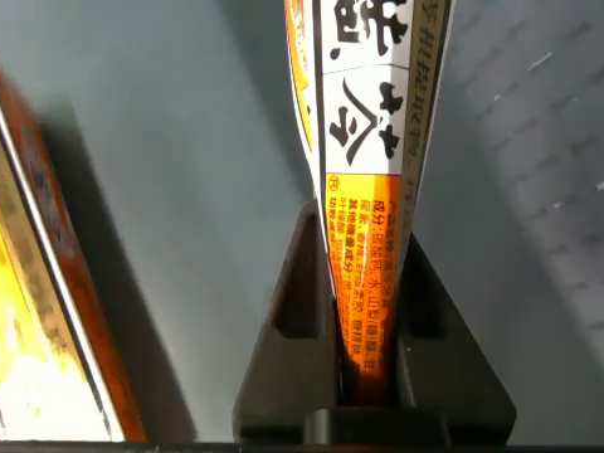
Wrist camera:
1. What's the distance from my viewpoint to the spot at (433, 389)? Measure in metres. Just the number.
0.070
2. Distance between the spot at (145, 225) and the spot at (10, 181) please
Measure in metres. Just the number.
0.075
3. I need to know which of the spot at (200, 385) and the spot at (20, 278) is farther from the camera.
spot at (200, 385)
4. Estimate depth: the spot at (145, 225). Measure in metres. Just the number.
0.237
5. Find how much deeper the spot at (272, 20) is than the spot at (10, 181) in this image. Measure in metres. Just the number.
0.136
6. what is distance of the spot at (530, 229) to the camera
Measure in metres. Just the number.
0.283
